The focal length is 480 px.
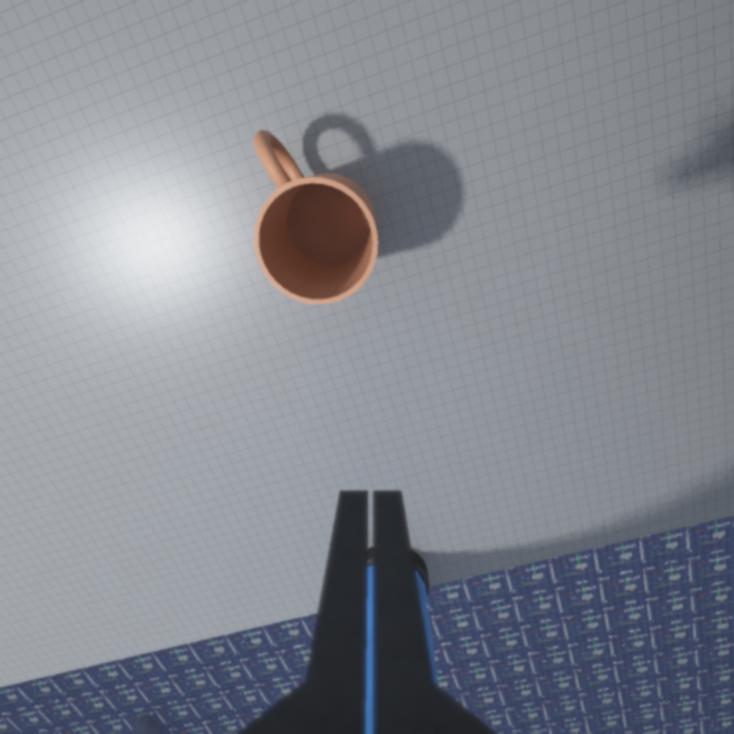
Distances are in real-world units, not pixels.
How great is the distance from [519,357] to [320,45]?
0.294 meters

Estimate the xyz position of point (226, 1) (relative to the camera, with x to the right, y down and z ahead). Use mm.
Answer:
(-97, -252, 329)

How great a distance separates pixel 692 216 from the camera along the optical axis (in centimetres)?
38.4

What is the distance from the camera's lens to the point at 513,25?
0.334 meters

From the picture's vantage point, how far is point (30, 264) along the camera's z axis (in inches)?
15.73

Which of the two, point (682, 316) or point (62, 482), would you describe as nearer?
point (682, 316)

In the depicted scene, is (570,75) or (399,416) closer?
(570,75)

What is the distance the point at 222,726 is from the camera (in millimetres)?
2013

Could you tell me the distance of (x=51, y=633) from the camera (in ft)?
1.882

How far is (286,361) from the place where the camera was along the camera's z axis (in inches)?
17.09

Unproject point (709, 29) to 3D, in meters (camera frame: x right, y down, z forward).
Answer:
(0.241, -0.237, 0.335)

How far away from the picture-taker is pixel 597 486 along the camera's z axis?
489 mm

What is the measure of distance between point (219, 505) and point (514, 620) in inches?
65.00

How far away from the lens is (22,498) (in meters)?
0.495

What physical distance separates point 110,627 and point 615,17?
30.32 inches

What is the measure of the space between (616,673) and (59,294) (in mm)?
2309
